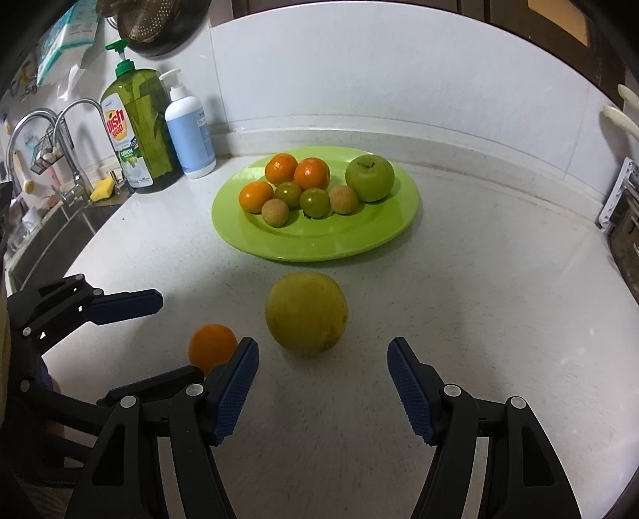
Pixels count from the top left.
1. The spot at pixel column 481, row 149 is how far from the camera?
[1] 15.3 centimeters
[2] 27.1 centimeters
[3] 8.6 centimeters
[2]
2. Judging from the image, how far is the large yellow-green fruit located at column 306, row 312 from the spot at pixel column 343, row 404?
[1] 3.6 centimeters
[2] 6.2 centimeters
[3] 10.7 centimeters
[2]
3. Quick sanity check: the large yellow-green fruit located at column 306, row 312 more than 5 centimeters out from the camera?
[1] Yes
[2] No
[1]
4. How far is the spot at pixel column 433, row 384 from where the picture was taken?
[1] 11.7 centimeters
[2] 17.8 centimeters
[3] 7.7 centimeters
[3]
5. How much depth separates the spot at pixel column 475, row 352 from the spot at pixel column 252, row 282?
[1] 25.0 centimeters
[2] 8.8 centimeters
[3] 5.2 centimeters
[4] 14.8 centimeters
[3]
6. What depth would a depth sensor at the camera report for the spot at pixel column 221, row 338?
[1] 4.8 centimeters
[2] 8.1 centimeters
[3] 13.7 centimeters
[3]
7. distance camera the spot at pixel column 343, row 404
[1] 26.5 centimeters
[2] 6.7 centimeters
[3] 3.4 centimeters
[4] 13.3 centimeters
[4]
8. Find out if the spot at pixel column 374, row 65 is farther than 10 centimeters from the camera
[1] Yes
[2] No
[1]
